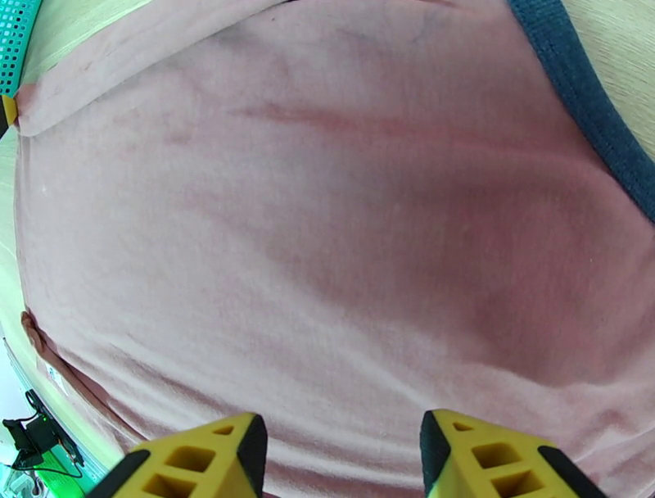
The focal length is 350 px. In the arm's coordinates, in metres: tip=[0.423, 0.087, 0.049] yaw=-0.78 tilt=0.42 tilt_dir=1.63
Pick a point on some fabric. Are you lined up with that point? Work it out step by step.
Fabric: at (335, 219)
Going straight down, the gripper lands at: (377, 366)
Offset right in the picture: about -0.015 m
Offset up in the picture: about 0.055 m
Picture right, in the arm's axes = (cos(yaw), sin(yaw)) = (cos(-0.78), sin(-0.78)) = (0.711, -0.703)
Picture up, in the arm's axes = (-sin(yaw), cos(yaw)) = (0.703, 0.711)
Move = offset right * picture right + offset up * picture up = -0.015 * (0.711, -0.703) + 0.055 * (0.703, 0.711) = (0.028, 0.050) m
Goal = tip + move = (0.423, 0.087) + (0.028, 0.050) = (0.451, 0.137) m
Length of the move = sqrt(0.028^2 + 0.050^2) = 0.057 m
Lined up (within 0.02 m)? 0.057 >= 0.02, so no
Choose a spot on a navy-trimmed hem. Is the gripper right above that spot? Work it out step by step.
Navy-trimmed hem: at (544, 20)
Going straight down, the gripper lands at: (377, 366)
Offset right in the picture: about 0.060 m
Offset up in the picture: about 0.127 m
Picture right, in the arm's axes = (cos(yaw), sin(yaw)) = (cos(-0.78), sin(-0.78)) = (0.711, -0.703)
Picture up, in the arm's axes = (-sin(yaw), cos(yaw)) = (0.703, 0.711)
Move = offset right * picture right + offset up * picture up = 0.060 * (0.711, -0.703) + 0.127 * (0.703, 0.711) = (0.132, 0.048) m
Goal = tip + move = (0.423, 0.087) + (0.132, 0.048) = (0.555, 0.135) m
Length of the move = sqrt(0.132^2 + 0.048^2) = 0.140 m
Lined up (within 0.02 m)? 0.140 >= 0.02, so no
